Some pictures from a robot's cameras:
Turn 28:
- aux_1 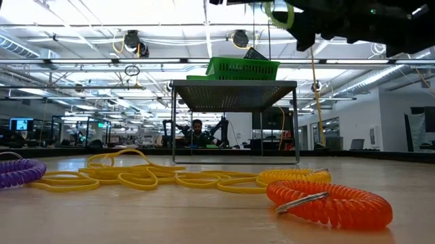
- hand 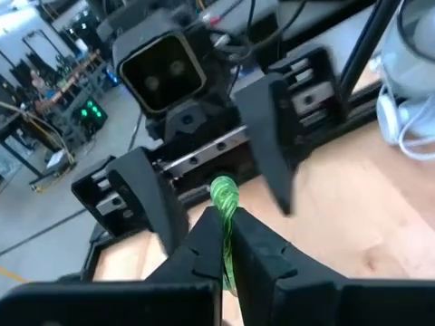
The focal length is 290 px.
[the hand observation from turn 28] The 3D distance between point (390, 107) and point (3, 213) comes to 488.2 centimeters.
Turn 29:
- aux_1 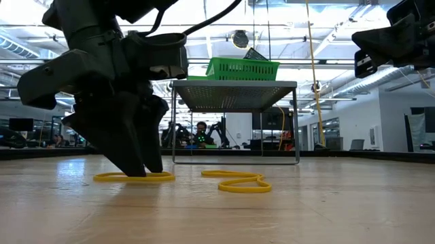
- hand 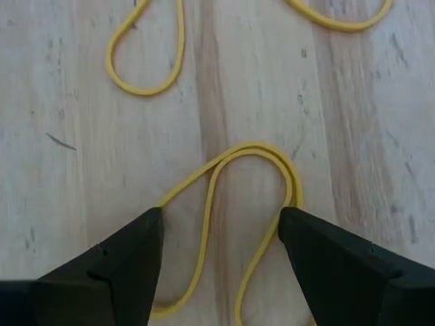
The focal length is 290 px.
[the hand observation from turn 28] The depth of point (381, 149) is 43.5 centimeters.
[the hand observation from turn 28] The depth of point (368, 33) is 42.7 centimeters.
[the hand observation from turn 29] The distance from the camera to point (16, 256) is 10.4 centimeters.
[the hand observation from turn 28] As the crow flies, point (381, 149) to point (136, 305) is 47.1 centimeters.
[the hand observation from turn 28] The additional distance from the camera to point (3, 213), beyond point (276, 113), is 379.0 centimeters.
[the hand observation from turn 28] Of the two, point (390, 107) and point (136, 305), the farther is point (390, 107).
